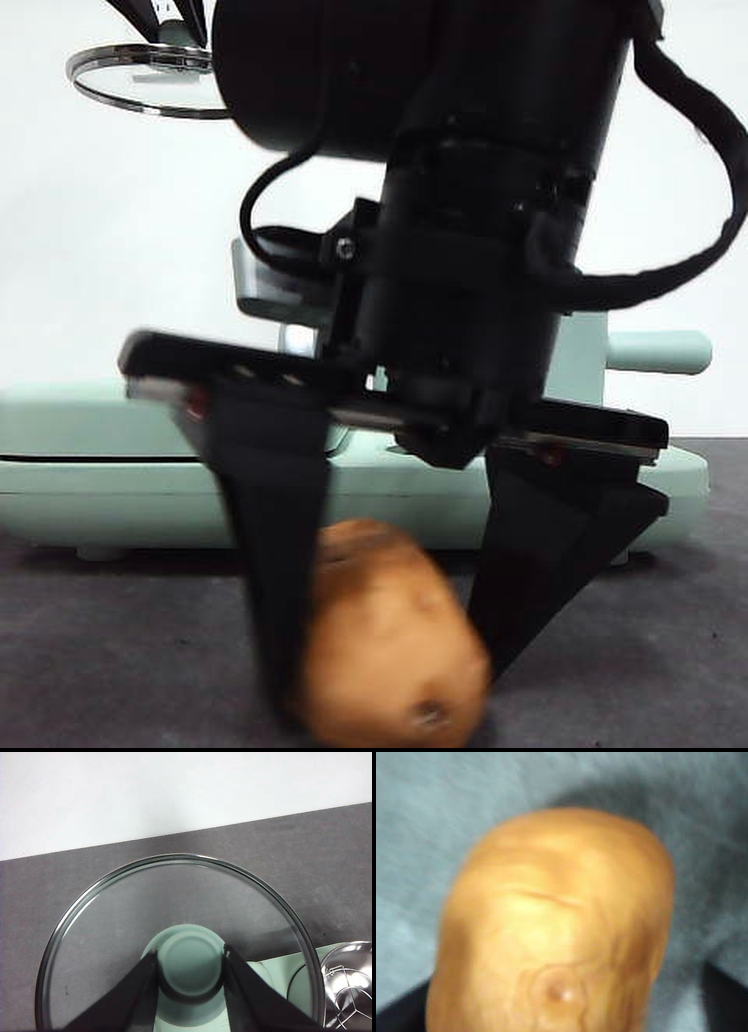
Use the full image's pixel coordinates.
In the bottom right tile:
- the potato @ 552,963 up/down from approach axis (gripper frame): Up 1.2 in.
- the potato @ 552,963 lateral displacement: Left 0.2 in.
- the potato @ 552,963 z-depth: 3.0 in.
